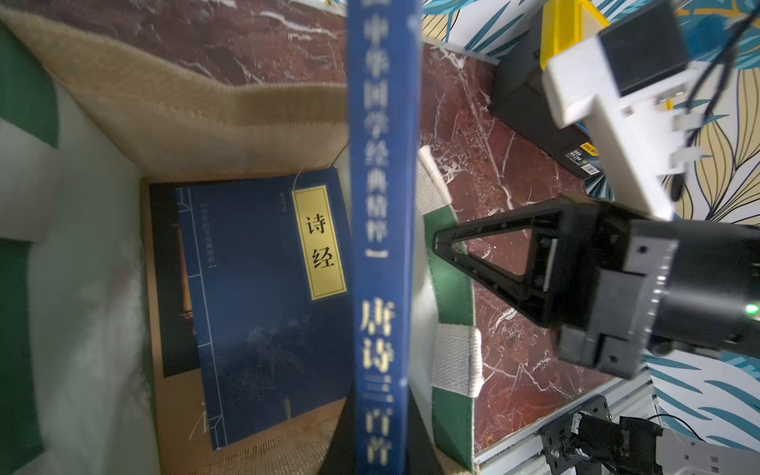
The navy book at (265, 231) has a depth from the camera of 225 millimetres.
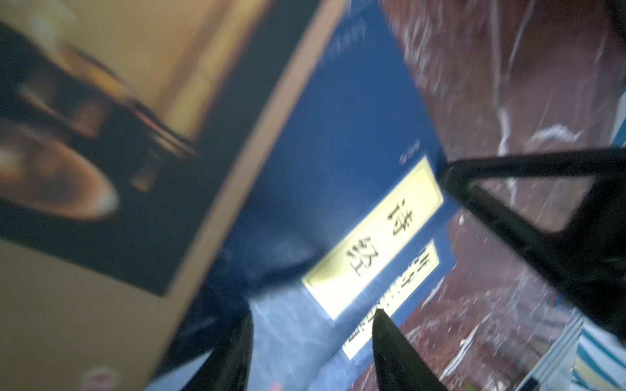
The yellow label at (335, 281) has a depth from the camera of 111 millimetres.
